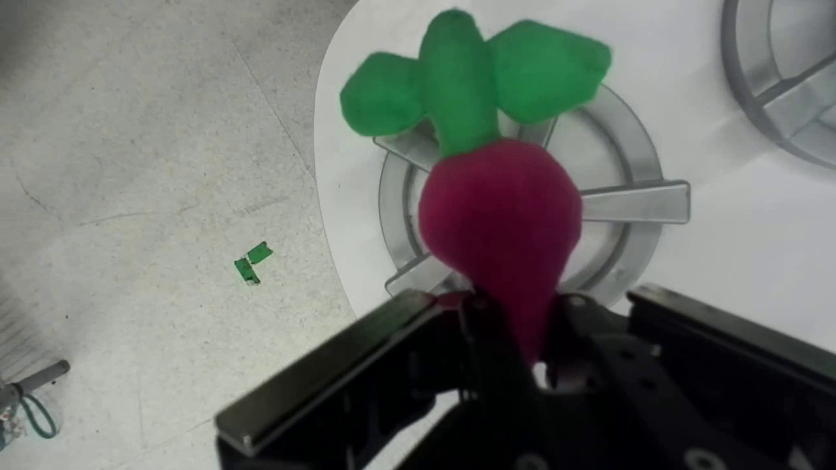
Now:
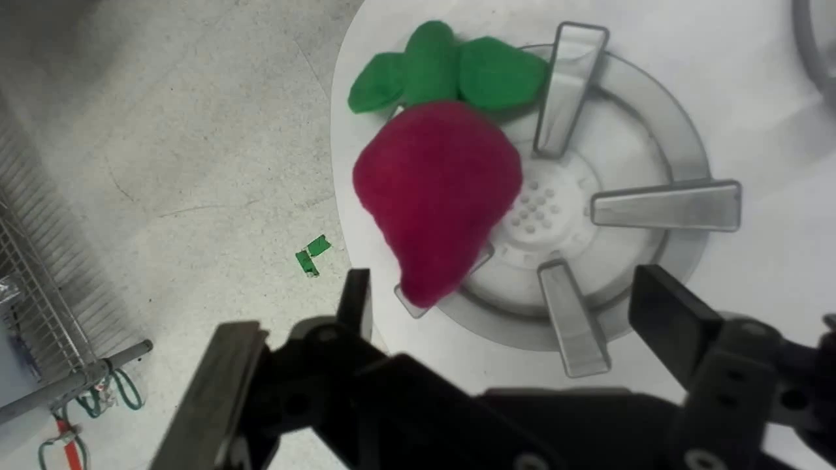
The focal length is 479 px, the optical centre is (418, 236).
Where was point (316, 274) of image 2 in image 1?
[257, 282]
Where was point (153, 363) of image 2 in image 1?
[71, 385]
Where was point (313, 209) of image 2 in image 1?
[253, 216]
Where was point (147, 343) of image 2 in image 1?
[63, 364]
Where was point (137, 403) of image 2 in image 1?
[51, 431]
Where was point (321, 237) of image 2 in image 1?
[262, 244]
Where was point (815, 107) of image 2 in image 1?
[739, 121]
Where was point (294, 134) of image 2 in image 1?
[233, 138]
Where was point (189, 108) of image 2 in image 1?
[113, 109]
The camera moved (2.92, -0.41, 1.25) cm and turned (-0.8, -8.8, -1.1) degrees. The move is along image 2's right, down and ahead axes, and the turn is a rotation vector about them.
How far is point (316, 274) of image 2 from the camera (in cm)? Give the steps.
Match in image 1: (257, 282)
Lens distortion: small
With the camera's turn undone = (257, 282) rotated by (0.8, 8.8, 1.1) degrees = (335, 271)
Disparity in x = 335 - 316 = 19 px
Pixels from centre = 335 - 418 = -83 px
Depth = (focal length * move right - pixels from centre * move ahead) / disparity = (479 * 2.92 - (-83) * 1.25) / 19 = (1398.68 - (-103.75)) / 19 = 1502.43 / 19 = 79.1 cm
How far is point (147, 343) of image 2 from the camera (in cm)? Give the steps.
Match in image 1: (63, 364)
Lens distortion: small
With the camera's turn undone = (63, 364) rotated by (0.8, 8.8, 1.1) degrees = (165, 340)
Disparity in x = 165 - 147 = 18 px
Pixels from centre = 165 - 418 = -253 px
Depth = (focal length * move right - pixels from centre * move ahead) / disparity = (479 * 2.92 - (-253) * 1.25) / 18 = (1398.68 - (-316.25)) / 18 = 1714.93 / 18 = 95.3 cm
